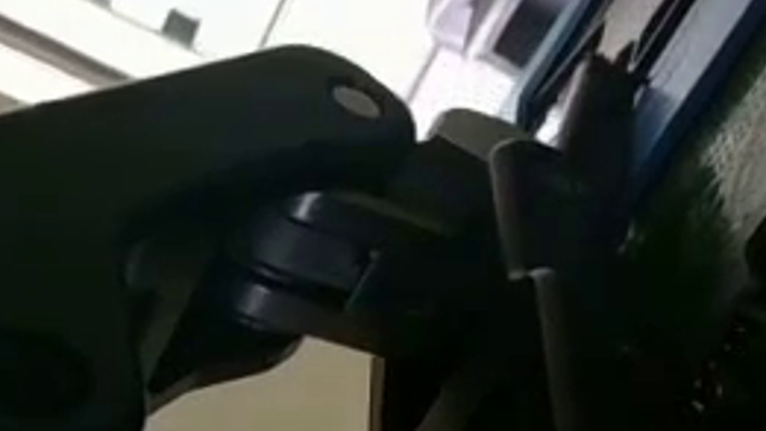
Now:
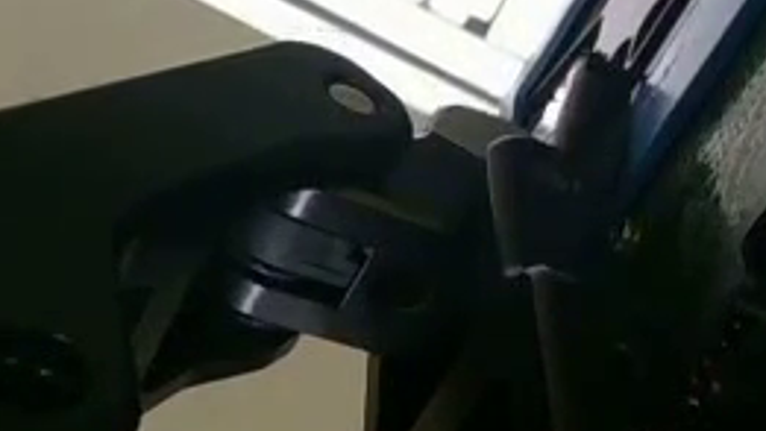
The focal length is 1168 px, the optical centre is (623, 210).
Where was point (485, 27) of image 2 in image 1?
hidden
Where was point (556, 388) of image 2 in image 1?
on the gripper
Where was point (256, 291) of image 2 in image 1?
on the gripper
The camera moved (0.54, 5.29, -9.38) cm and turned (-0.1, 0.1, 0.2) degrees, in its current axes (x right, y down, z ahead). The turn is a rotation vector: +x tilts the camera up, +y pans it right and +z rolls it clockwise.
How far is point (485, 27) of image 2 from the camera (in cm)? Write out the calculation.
Match in image 1: hidden, so can't triangulate
Estimated depth ≈ 42.0 cm
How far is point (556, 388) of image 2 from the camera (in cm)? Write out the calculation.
Match in image 1: it moves with the camera, so can't triangulate
Estimated depth ≈ 8.8 cm
